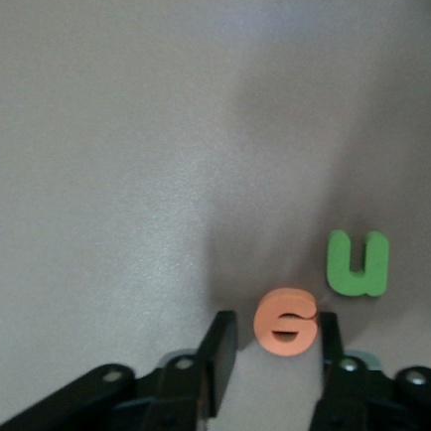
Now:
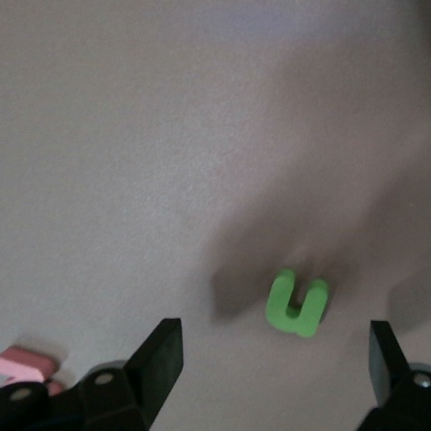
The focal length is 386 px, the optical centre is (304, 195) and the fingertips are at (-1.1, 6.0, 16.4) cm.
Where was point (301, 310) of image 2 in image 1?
[365, 267]
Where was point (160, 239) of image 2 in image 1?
[198, 236]
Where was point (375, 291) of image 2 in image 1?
out of view
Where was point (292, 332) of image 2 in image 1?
[362, 293]
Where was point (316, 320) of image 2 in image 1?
[383, 273]
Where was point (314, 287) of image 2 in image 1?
[371, 240]
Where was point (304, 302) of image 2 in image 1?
[366, 259]
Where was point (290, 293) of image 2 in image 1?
[348, 254]
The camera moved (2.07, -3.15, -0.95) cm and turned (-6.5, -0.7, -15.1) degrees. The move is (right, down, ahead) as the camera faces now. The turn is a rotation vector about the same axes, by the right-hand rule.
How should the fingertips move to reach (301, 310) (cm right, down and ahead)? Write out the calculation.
Match in image 1: (365, 267)
Lens distortion: small
With the camera's turn undone = (365, 267) rotated by (6.5, 0.7, 15.1) degrees = (354, 237)
Parallax in y = 237 − 310 = -73 px
Pixels from centre = 237 − 195 = 42 px
Depth = (focal length × move down − pixels from centre × move ahead) ÷ parallax = (386 × (-3.15) − 42 × (-0.95)) ÷ (-73) = (-1215.9 − (-39.9)) ÷ (-73) = -1176 ÷ (-73) = 16.1 cm
Right of the camera = (x − centre x) × depth ÷ focal length = (301 − 304) × 16.1 ÷ 386 = -0.1 cm
Down from the camera = (y − centre y) × depth ÷ focal length = (310 − 195) × 16.1 ÷ 386 = 4.8 cm
Offset = (right, down, depth) − fingertips = (-0.1, 4.8, 16.1) − (-1.1, 6.0, 16.4) = (1.0, -1.2, -0.3) cm
Is that point where the fingertips would close? maybe
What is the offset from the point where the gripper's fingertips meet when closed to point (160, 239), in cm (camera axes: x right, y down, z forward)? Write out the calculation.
Match in image 1: (198, 236)
Lens distortion: small
With the camera's turn undone = (198, 236) rotated by (6.5, 0.7, 15.1) degrees = (202, 164)
Parallax in y = 164 − 239 = -75 px
Pixels from centre = 164 − 195 = -31 px
Depth = (focal length × move down − pixels from centre × move ahead) ÷ parallax = (386 × (-3.15) − (-31) × (-0.95)) ÷ (-75) = (-1215.9 − 29.45) ÷ (-75) = -1245.35 ÷ (-75) = 16.6 cm
Right of the camera = (x − centre x) × depth ÷ focal length = (160 − 304) × 16.6 ÷ 386 = -6.2 cm
Down from the camera = (y − centre y) × depth ÷ focal length = (239 − 195) × 16.6 ÷ 386 = 1.9 cm
Offset = (right, down, depth) − fingertips = (-6.2, 1.9, 16.6) − (-1.1, 6.0, 16.4) = (-5.1, -4.1, 0.2) cm
Is that point where the fingertips would close? no
